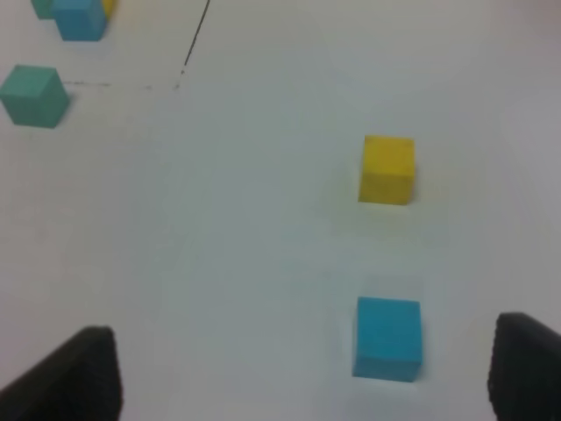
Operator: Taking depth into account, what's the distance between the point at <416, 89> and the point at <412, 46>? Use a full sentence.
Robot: The distance separating the point at <416, 89> and the point at <412, 46> is roughly 7.5 cm.
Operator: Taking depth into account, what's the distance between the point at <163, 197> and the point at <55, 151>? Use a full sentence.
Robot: The distance separating the point at <163, 197> and the point at <55, 151> is roughly 11.6 cm.
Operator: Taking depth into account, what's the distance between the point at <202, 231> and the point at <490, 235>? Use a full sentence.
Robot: The distance separating the point at <202, 231> and the point at <490, 235> is roughly 22.4 cm.
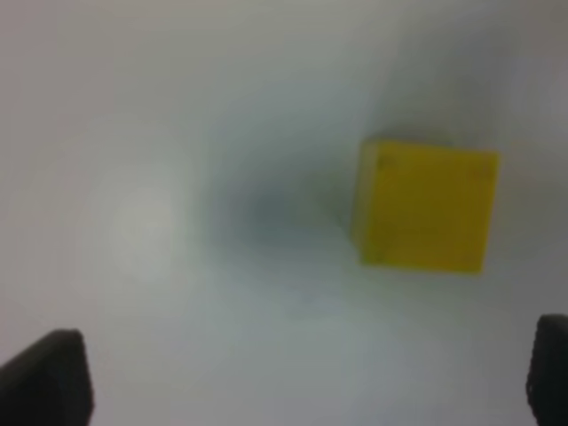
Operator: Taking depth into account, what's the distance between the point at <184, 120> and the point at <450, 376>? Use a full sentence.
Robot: The distance separating the point at <184, 120> and the point at <450, 376> is roughly 14.4 cm.
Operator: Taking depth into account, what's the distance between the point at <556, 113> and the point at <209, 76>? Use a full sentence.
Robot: The distance separating the point at <556, 113> and the point at <209, 76> is roughly 13.2 cm.
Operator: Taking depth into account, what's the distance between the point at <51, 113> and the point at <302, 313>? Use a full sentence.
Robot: The distance separating the point at <51, 113> and the point at <302, 313> is roughly 12.3 cm.
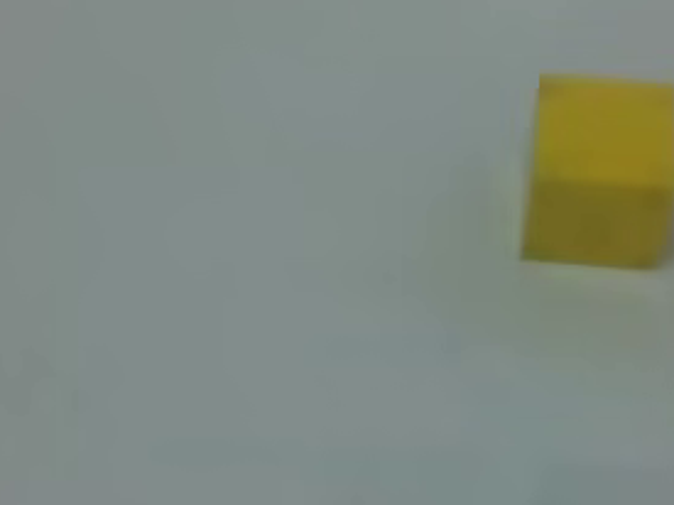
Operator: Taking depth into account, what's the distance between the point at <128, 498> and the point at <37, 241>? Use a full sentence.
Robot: The distance separating the point at <128, 498> and the point at <37, 241> is roughly 9.5 cm.
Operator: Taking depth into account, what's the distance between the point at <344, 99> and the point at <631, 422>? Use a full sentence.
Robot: The distance separating the point at <344, 99> and the point at <631, 422> is roughly 14.7 cm.
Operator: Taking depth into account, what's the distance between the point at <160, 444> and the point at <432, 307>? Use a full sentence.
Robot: The distance separating the point at <160, 444> and the point at <432, 307> is roughly 8.9 cm.
